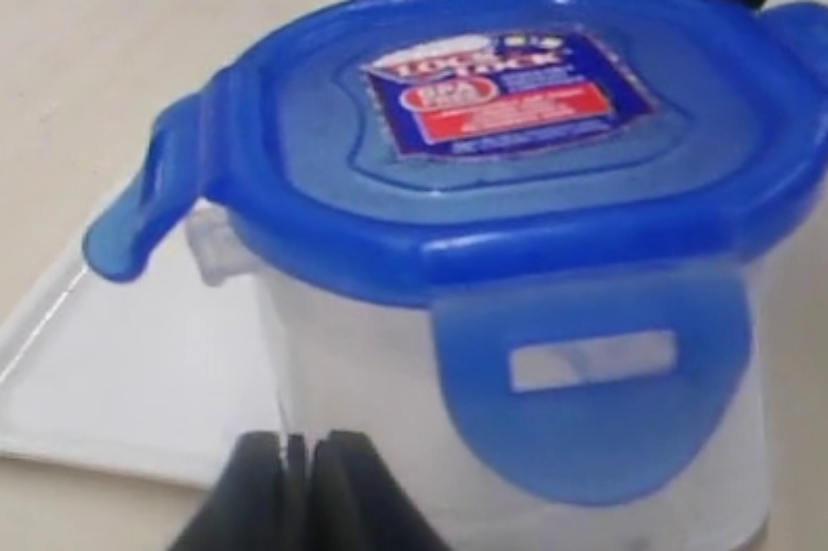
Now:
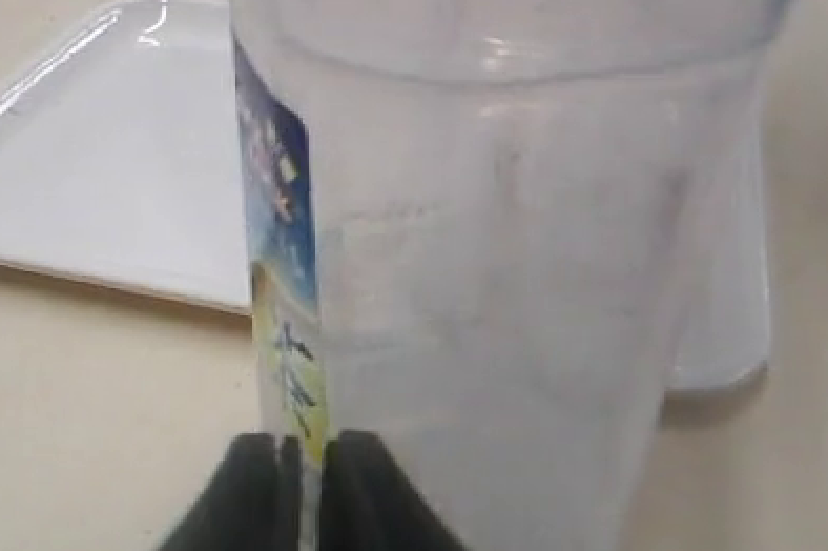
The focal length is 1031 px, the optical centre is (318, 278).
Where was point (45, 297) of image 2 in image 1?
[114, 494]
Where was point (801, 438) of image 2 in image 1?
out of view
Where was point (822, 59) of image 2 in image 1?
hidden
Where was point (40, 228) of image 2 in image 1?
[103, 420]
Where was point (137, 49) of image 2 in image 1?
hidden
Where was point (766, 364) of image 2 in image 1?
[766, 522]
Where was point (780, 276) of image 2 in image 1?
[777, 419]
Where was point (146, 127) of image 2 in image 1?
[186, 296]
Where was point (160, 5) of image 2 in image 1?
hidden
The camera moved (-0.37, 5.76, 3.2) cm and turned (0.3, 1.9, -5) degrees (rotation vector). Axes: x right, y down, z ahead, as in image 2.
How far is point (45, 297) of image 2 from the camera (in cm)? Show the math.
Same point in image 1: (114, 494)
Lens distortion: small
With the camera's turn undone = (114, 494) rotated by (-0.3, -1.9, 5) degrees = (60, 481)
Parallax in y = 481 - 297 = 184 px
Pixels from centre = 481 - 278 = 203 px
Depth = (focal length * move down - pixels from centre * move ahead) / parallax = (1031 * 5.76 - 203 * 3.2) / 184 = (5938.56 - 649.6) / 184 = 5288.96 / 184 = 28.7 cm
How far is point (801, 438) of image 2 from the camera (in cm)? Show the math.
Same point in image 1: out of view, so can't triangulate
Estimated depth ≈ 24.5 cm
